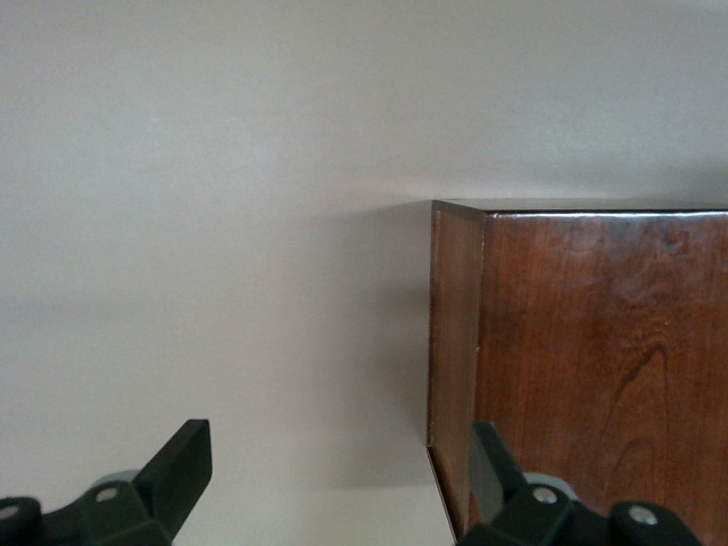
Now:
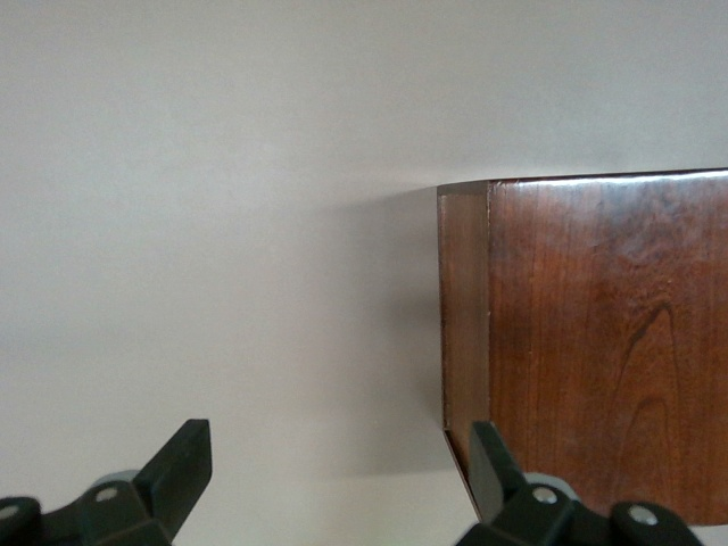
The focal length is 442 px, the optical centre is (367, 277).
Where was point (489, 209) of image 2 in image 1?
[484, 242]
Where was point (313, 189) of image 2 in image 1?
[303, 197]
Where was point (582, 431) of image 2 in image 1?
[567, 470]
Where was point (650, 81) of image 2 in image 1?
[658, 101]
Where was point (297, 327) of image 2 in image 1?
[281, 337]
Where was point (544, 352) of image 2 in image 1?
[532, 389]
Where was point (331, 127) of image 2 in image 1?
[324, 133]
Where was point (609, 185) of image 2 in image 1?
[610, 222]
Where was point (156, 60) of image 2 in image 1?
[141, 53]
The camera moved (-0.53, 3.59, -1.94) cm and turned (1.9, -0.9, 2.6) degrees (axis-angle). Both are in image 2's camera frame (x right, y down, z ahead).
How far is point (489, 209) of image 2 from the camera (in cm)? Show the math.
In image 1: (484, 242)
Lens distortion: small
Corrected for the turn = (484, 242) rotated by (-1.9, 0.9, -2.6) degrees = (490, 251)
Parallax in y = 251 - 209 = 42 px
Pixels from centre = 251 - 277 = -26 px
Depth = (focal length · move down - pixels from centre · move ahead) / parallax = (442 · 3.59 - (-26) · (-1.94)) / 42 = (1586.78 - 50.44) / 42 = 1536.34 / 42 = 36.6 cm
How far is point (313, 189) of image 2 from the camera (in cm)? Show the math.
In image 1: (303, 197)
Lens distortion: small
Corrected for the turn = (303, 197) rotated by (-1.9, 0.9, -2.6) degrees = (307, 215)
Parallax in y = 215 - 189 = 26 px
Pixels from centre = 215 - 277 = -62 px
Depth = (focal length · move down - pixels from centre · move ahead) / parallax = (442 · 3.59 - (-62) · (-1.94)) / 26 = (1586.78 - 120.28) / 26 = 1466.5 / 26 = 56.4 cm
